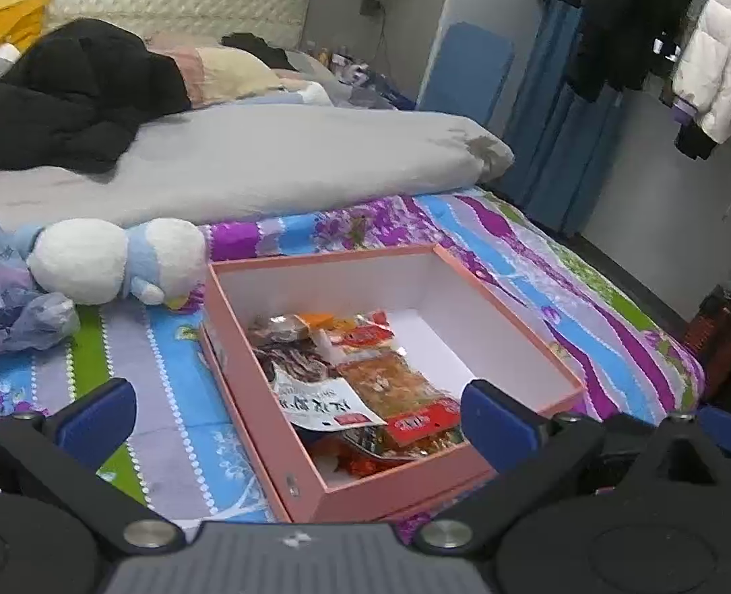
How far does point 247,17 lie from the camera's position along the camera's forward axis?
182.3cm

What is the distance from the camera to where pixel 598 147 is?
7.494 feet

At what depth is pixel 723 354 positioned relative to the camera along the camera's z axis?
1.552 m

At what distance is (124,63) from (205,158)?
277 millimetres

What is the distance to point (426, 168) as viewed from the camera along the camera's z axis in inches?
43.55

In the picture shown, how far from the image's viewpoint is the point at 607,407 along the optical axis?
68.5cm

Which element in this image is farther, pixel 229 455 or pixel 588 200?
pixel 588 200

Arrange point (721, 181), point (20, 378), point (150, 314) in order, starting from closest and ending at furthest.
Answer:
point (20, 378) → point (150, 314) → point (721, 181)

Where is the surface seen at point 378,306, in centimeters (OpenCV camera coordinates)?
(1.9, 1.3, 72.7)

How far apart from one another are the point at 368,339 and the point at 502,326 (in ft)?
0.593

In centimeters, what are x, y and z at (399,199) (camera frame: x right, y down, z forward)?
(7.2, -19.8, 102.1)

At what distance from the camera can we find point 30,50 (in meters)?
0.767

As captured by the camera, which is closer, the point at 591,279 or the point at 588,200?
the point at 591,279

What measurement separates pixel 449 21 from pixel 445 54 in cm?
15.7

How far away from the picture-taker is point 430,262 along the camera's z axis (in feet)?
2.367

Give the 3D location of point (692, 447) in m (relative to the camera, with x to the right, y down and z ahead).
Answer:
(0.064, 0.029, 0.079)

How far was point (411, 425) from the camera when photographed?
52.0cm

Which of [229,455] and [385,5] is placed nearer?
[229,455]

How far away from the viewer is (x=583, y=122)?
2273 mm

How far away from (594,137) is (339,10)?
1.389 meters

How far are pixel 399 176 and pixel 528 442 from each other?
3.209 ft

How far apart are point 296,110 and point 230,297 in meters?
0.702

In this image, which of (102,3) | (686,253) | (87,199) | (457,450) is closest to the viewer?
(457,450)
